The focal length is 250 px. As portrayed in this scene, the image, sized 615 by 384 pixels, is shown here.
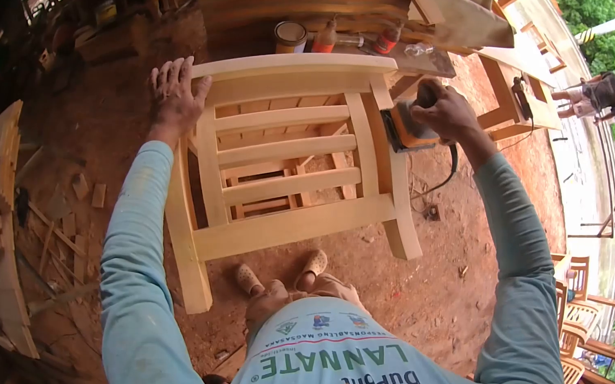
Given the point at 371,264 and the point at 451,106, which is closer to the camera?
the point at 451,106

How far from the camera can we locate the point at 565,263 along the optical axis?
1.52 meters

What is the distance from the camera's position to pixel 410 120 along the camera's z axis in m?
0.43

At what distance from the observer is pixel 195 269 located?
0.40 m

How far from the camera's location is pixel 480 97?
1.95 metres

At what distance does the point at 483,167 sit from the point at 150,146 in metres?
0.50

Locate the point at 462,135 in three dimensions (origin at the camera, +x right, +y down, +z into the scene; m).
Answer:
(0.236, -0.093, 0.328)

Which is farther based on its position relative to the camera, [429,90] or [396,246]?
[396,246]

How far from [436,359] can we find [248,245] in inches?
78.56

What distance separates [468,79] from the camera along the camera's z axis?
189.2cm

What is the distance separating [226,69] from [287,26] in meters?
0.34

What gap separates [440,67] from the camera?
2.925ft

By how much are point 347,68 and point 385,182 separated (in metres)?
0.27

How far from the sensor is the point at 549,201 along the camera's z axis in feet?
6.39

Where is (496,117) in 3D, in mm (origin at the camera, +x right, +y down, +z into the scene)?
(1120, -489, 1153)

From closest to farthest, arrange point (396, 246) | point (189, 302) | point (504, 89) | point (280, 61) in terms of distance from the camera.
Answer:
point (189, 302) → point (280, 61) → point (396, 246) → point (504, 89)

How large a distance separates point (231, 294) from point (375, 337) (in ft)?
4.02

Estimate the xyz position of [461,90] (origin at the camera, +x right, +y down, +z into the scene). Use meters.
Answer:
(1.315, -0.935, 1.774)

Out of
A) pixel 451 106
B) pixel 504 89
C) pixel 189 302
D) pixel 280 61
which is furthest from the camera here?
pixel 504 89

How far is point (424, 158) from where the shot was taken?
5.425 ft

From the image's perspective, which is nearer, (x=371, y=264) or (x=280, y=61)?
(x=280, y=61)

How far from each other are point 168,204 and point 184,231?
0.185ft

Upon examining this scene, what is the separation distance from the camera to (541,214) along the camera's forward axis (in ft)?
6.00
